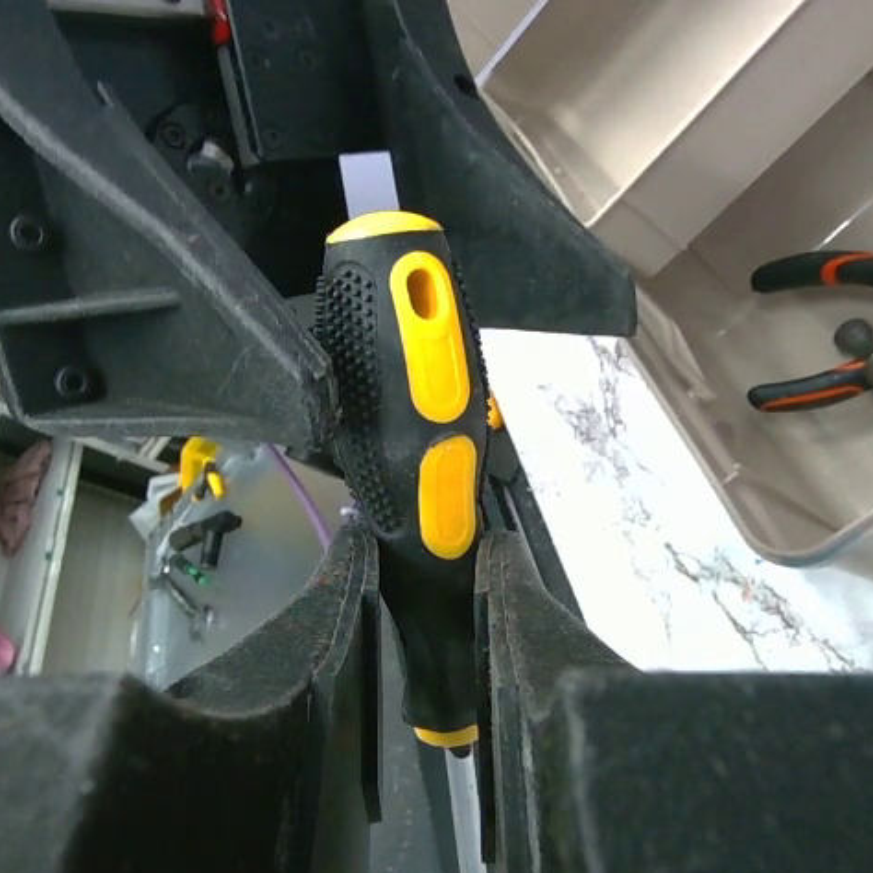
**Next: overall length of the yellow-and-black screwdriver at [395, 323]. Tell me briefly.**
The length of the yellow-and-black screwdriver at [395, 323] is about 3.8 inches.

**What does the yellow-and-black screwdriver at [395, 323] measure across? Tell me briefly.**
Measured across, the yellow-and-black screwdriver at [395, 323] comes to 0.9 inches.

**Camera distance of the yellow-and-black screwdriver at [395, 323]? Tell me briefly.**
Seen from the camera, the yellow-and-black screwdriver at [395, 323] lies at a depth of 4.7 inches.

